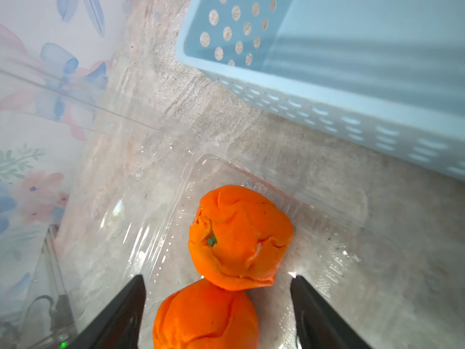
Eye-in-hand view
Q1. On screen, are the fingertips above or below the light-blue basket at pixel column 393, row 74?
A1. In the image, the fingertips are below the light-blue basket at pixel column 393, row 74.

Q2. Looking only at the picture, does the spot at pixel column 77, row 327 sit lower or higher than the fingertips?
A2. The spot at pixel column 77, row 327 is lower in the picture.

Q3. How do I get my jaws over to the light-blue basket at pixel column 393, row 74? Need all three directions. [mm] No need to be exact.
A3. Approximately 100 millimeters right, 86 millimeters up and 70 millimeters forward.

